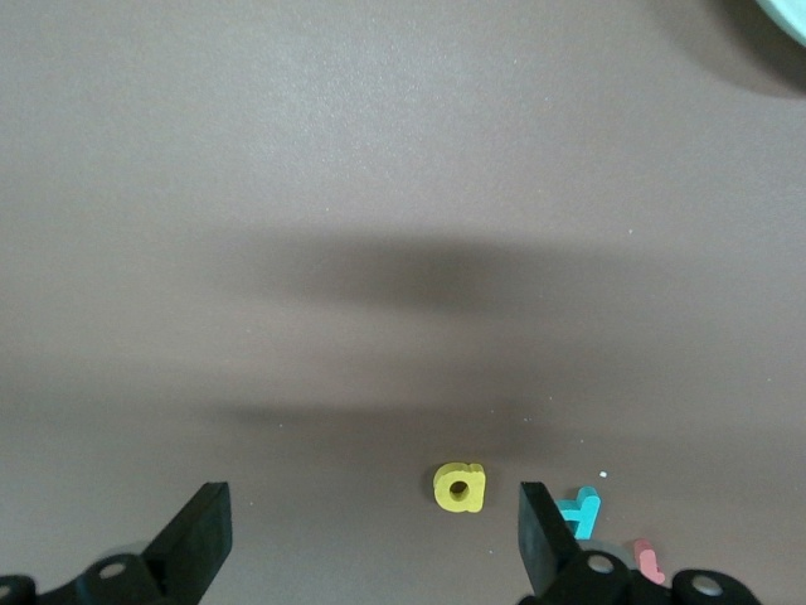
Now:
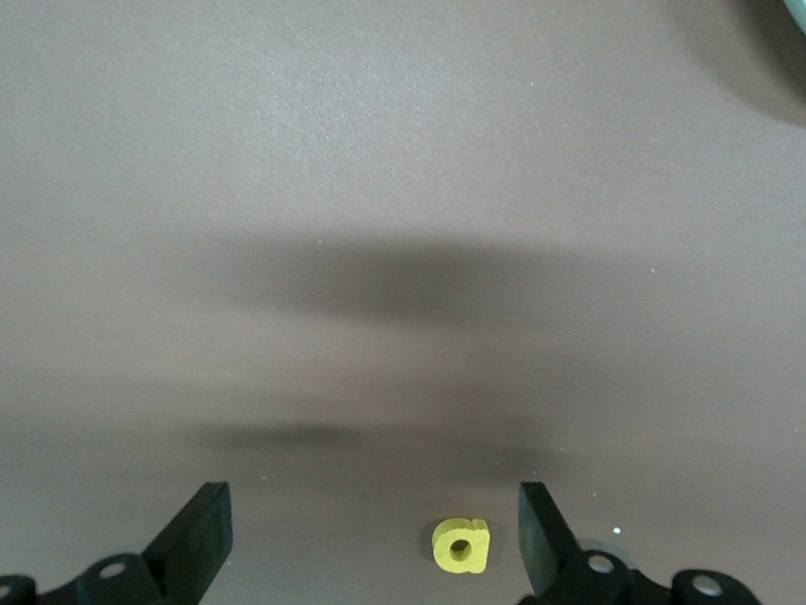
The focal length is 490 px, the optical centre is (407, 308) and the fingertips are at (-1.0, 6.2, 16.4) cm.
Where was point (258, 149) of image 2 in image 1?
[271, 127]
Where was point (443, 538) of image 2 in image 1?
[443, 480]
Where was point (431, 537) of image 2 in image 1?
[432, 480]
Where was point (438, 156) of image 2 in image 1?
[433, 132]
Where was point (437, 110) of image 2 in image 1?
[430, 87]
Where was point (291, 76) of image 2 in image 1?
[299, 60]
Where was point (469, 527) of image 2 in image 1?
[466, 470]
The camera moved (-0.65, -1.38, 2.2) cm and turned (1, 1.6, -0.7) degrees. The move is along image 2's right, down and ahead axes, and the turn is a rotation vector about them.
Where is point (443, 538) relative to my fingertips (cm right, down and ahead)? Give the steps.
In image 1: (443, 480)
Lens distortion: small
Without the rotation = (443, 480) rotated by (-1, -1.6, 0.7) degrees = (427, 490)
Disparity in y = 490 - 538 = -48 px
Pixels from centre = 490 - 308 = 182 px
Depth = (focal length * move down - pixels from centre * move ahead) / disparity = (490 * (-1.38) - 182 * 2.2) / (-48) = (-676.2 - 400.4) / (-48) = -1076.6 / (-48) = 22.4 cm
Right of the camera = (x - centre x) * depth / focal length = (443 - 407) * 22.4 / 490 = 1.6 cm
Down from the camera = (y - centre y) * depth / focal length = (538 - 308) * 22.4 / 490 = 10.5 cm
From the fingertips = (right, down, depth) - fingertips = (1.6, 10.5, 22.4) - (-1.0, 6.2, 16.4) = (2.6, 4.3, 6.0) cm
Between the fingers? no
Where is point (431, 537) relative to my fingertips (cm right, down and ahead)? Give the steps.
In image 1: (432, 480)
Lens distortion: small
Without the rotation = (432, 480) rotated by (-1, -1.6, 0.7) degrees = (416, 490)
Disparity in y = 490 - 537 = -47 px
Pixels from centre = 490 - 308 = 182 px
Depth = (focal length * move down - pixels from centre * move ahead) / disparity = (490 * (-1.38) - 182 * 2.2) / (-47) = (-676.2 - 400.4) / (-47) = -1076.6 / (-47) = 22.9 cm
Right of the camera ≈ 1.1 cm
Down from the camera ≈ 10.9 cm
From the fingertips = (right, down, depth) - fingertips = (1.1, 10.9, 22.9) - (-1.0, 6.2, 16.4) = (2.1, 4.7, 6.5) cm
Between the fingers? no
